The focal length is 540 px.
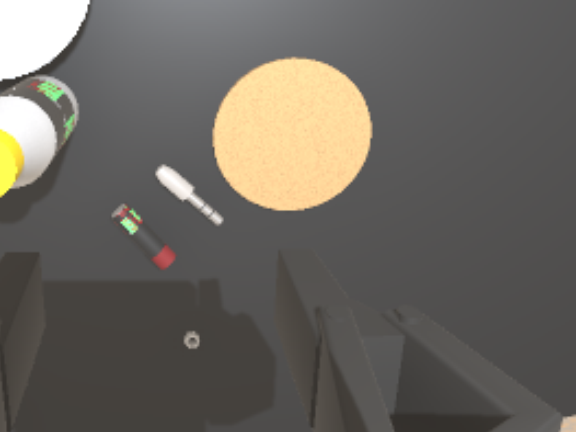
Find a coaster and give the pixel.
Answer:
(292, 134)

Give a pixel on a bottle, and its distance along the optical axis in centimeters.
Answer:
[12, 137], 21.8 centimeters

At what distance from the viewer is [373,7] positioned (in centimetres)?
33.4

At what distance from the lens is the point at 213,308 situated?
0.40 metres

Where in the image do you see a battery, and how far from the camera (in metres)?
(143, 235), 0.347 metres

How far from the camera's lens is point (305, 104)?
0.34 meters

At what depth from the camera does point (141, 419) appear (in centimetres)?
42.0

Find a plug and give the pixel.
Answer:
(185, 191)

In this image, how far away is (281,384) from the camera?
0.43m

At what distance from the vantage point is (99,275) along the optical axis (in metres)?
0.37
